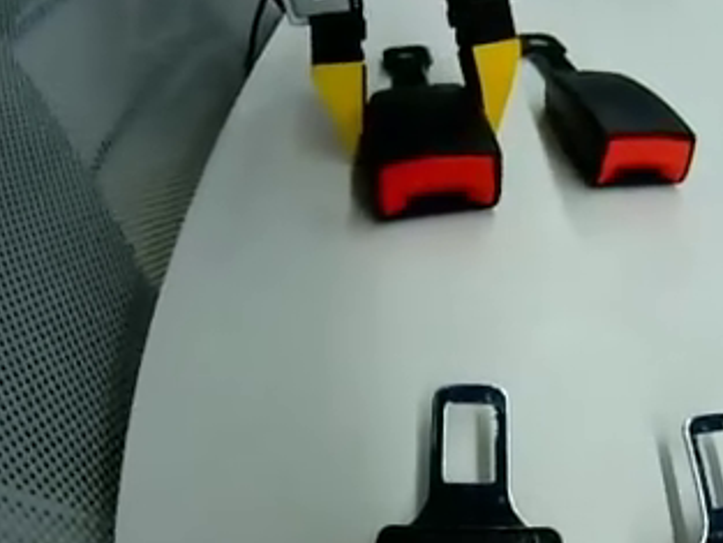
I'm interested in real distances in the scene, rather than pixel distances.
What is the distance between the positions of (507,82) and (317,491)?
0.590ft

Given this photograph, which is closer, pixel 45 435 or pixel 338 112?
pixel 45 435

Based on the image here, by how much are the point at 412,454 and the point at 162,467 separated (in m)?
0.09

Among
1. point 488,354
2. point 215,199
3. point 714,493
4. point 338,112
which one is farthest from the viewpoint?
point 215,199

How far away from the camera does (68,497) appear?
151mm

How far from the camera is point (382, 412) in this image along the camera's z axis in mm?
148

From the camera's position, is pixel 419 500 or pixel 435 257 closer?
pixel 419 500

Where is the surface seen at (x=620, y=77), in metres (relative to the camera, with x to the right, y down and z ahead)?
(0.123, -0.106, 0.211)

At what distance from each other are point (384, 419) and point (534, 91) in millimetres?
200

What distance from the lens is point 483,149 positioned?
6.87 inches

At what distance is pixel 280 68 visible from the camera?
12.03 inches

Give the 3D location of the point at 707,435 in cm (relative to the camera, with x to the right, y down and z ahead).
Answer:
(10.6, 4.7, 11.7)

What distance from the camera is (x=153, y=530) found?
0.14 meters

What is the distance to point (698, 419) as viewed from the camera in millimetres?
117

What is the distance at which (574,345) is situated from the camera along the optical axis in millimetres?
151

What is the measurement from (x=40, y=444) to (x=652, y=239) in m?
0.26

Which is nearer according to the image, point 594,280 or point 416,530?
point 416,530

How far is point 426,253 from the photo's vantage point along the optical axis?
185mm

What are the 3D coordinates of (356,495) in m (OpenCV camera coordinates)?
(-0.003, 0.065, 0.133)

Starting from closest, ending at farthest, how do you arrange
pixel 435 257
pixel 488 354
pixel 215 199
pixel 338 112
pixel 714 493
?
pixel 714 493 < pixel 488 354 < pixel 435 257 < pixel 338 112 < pixel 215 199

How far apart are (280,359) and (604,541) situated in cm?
12.0

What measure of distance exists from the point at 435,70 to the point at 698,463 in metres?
0.25

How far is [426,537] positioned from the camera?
0.342 ft
